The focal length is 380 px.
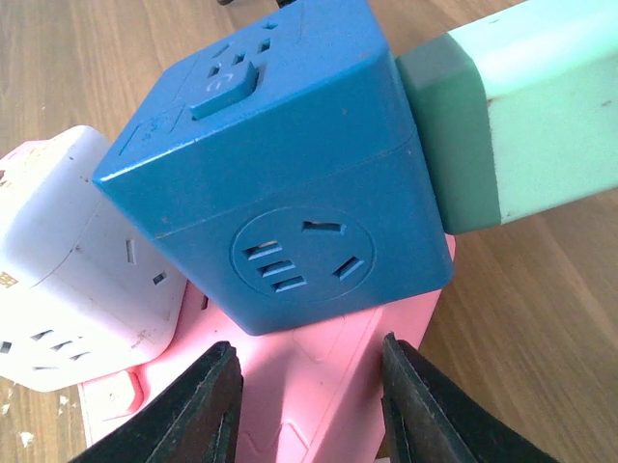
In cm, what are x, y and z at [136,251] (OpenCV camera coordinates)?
(-5.0, 0.5, 10.8)

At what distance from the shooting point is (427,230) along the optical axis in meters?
0.073

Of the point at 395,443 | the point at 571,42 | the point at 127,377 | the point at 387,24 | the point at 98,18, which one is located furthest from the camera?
the point at 98,18

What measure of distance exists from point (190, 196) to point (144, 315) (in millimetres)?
55

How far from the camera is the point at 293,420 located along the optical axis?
3.44 inches

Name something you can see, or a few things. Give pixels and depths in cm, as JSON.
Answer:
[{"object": "green plug", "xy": [521, 116], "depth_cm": 6.7}, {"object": "pink strip", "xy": [309, 376], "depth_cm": 9.1}]

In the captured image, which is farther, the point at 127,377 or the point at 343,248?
the point at 127,377

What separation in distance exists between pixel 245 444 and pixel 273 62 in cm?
8.5

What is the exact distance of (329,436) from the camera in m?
0.084

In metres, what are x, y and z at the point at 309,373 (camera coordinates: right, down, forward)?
(0.000, 0.034, 0.091)

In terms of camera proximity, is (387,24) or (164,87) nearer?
(164,87)

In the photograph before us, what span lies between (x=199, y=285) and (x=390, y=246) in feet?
0.143

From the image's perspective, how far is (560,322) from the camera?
0.120 metres

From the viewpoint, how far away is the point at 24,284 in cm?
8.5

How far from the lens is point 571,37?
0.062 metres

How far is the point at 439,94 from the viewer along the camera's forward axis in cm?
6.5

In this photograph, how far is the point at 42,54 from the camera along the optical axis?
307 mm

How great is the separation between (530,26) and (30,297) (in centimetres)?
11.9
